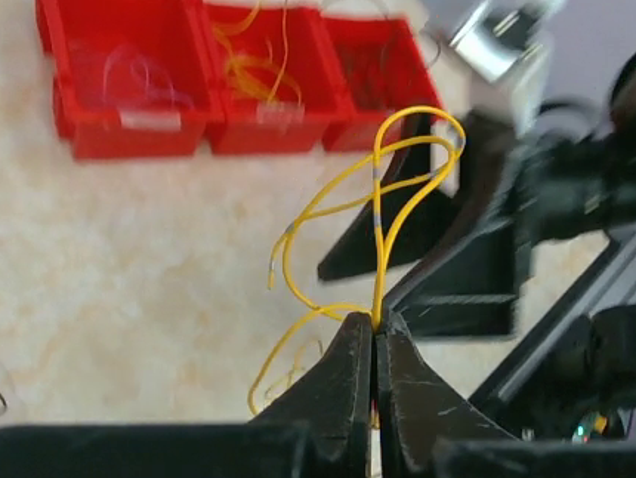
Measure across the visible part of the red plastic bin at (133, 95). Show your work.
Physical size ≈ 12.2 cm
Edge pixels: (56, 75), (204, 47)
Size in the image = √((204 - 56)² + (75 - 47)²) = 151 px
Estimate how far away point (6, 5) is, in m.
0.52
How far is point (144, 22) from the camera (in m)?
0.55
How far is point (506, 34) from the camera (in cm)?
27.3
